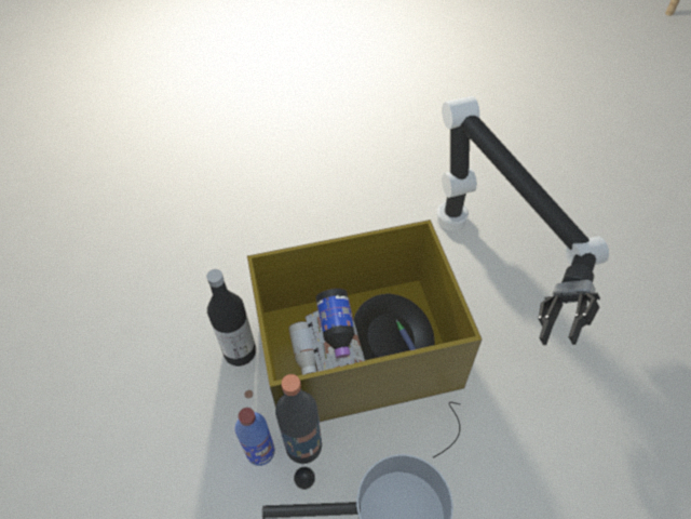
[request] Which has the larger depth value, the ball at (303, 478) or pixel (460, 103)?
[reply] Pixel (460, 103) is the more distant one.
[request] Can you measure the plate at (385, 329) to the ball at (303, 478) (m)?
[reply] My estimate is 0.36 m.
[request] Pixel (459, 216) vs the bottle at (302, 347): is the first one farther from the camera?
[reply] Yep
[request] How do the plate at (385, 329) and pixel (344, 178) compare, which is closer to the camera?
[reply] That would be the plate at (385, 329).
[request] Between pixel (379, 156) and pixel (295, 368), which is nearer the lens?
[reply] Pixel (295, 368) is closer to the camera.
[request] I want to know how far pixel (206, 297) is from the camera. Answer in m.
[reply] Somewhere near 1.41 m.
